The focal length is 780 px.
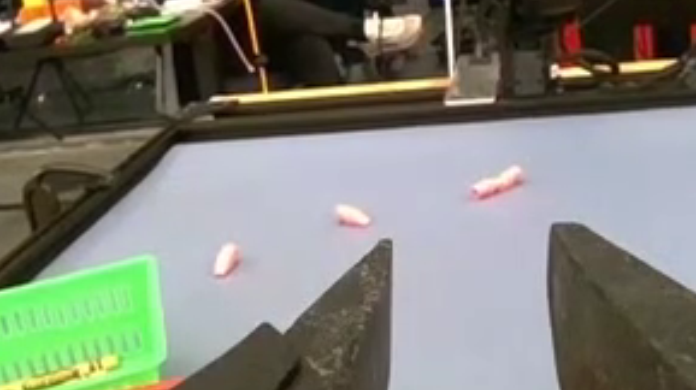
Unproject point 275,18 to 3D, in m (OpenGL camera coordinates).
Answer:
(-0.227, 0.564, -2.455)

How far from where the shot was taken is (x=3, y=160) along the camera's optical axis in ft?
12.350

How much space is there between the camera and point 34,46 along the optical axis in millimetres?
2087

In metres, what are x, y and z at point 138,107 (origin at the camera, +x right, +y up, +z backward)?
(-0.970, 0.414, -3.656)

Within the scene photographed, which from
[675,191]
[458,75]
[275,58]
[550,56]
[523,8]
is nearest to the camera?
[675,191]

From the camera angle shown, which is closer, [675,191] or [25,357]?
[25,357]

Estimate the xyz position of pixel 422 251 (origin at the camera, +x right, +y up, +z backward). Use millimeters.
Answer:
(50, -37, -524)

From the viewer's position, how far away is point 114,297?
442mm

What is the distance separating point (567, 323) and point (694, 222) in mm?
458

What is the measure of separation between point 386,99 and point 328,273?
1.117 ft

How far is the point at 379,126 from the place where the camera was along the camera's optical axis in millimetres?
771

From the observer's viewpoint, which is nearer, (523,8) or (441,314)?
(441,314)

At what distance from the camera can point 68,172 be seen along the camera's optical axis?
686mm

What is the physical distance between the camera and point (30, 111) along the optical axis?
371.8cm

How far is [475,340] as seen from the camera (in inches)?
16.63

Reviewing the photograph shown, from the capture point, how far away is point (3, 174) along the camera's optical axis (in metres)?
3.573

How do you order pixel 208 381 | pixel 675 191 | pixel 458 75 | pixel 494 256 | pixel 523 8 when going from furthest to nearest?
pixel 458 75, pixel 523 8, pixel 675 191, pixel 494 256, pixel 208 381

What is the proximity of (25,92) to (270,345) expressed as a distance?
12.890 feet

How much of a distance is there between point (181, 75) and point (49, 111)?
4.779 feet

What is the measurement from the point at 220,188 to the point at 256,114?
18.8cm

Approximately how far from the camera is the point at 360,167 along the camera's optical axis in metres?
0.681

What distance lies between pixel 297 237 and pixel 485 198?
14.3 cm

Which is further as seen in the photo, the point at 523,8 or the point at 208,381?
the point at 523,8
